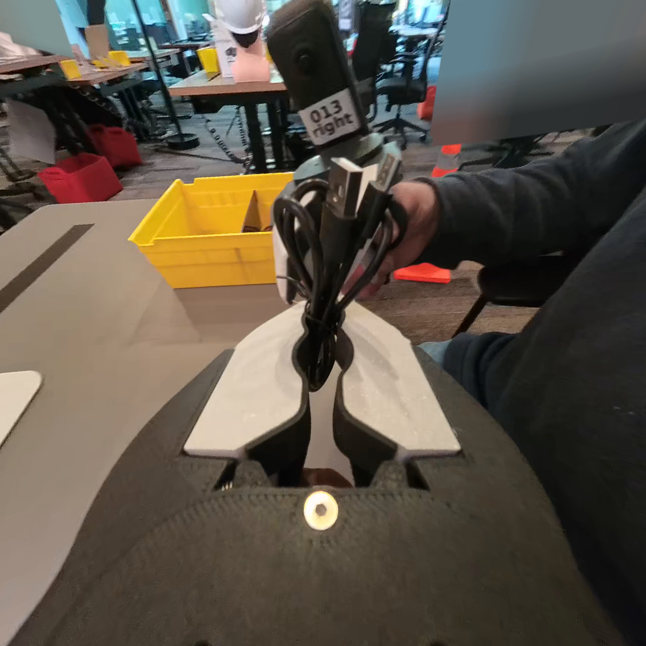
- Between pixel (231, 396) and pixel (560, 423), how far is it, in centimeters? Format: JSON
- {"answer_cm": 24.4}
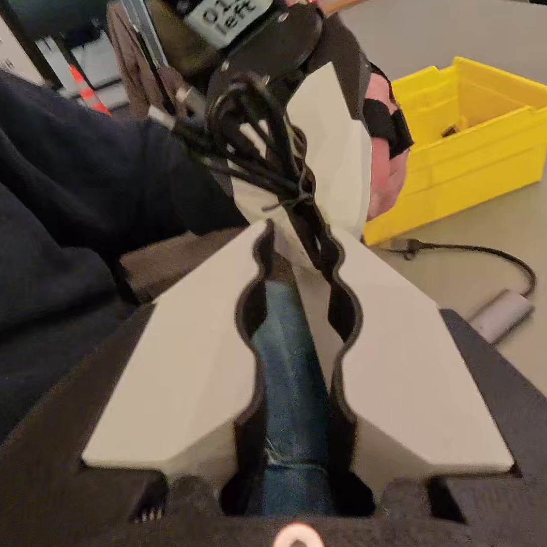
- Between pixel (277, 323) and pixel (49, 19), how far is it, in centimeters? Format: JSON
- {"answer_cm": 376.4}
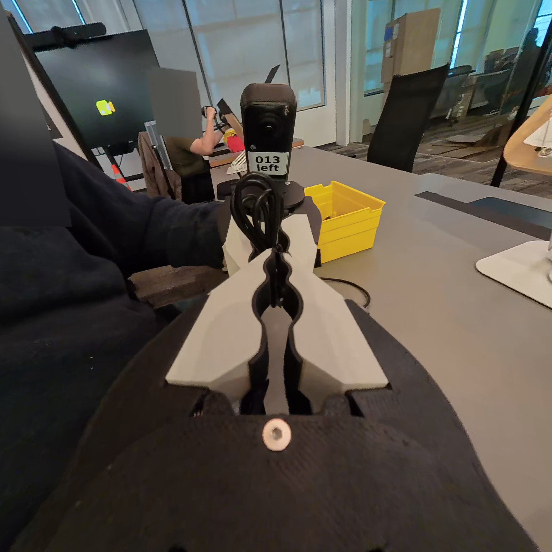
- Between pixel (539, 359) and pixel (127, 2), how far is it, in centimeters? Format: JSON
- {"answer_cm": 560.3}
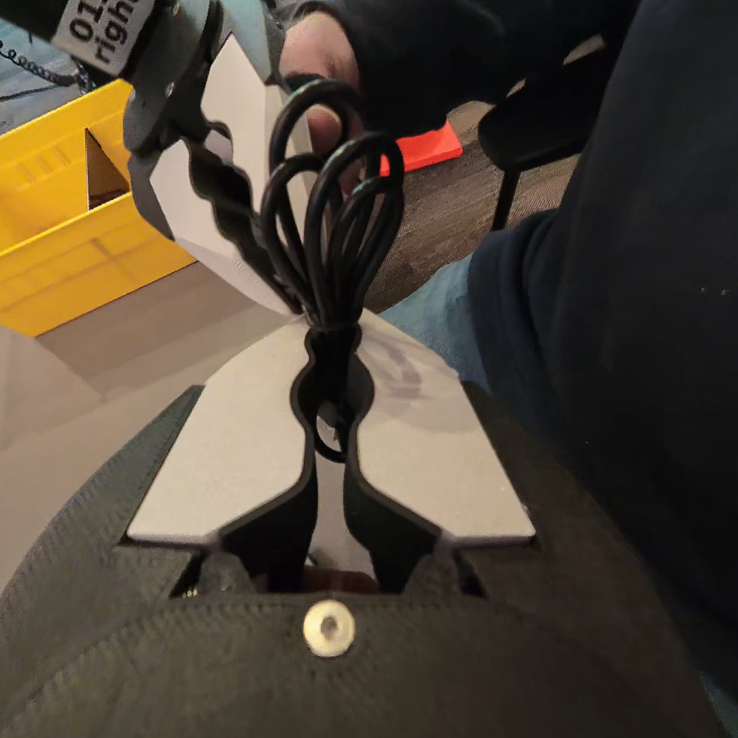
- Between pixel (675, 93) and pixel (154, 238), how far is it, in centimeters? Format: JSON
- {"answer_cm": 37.6}
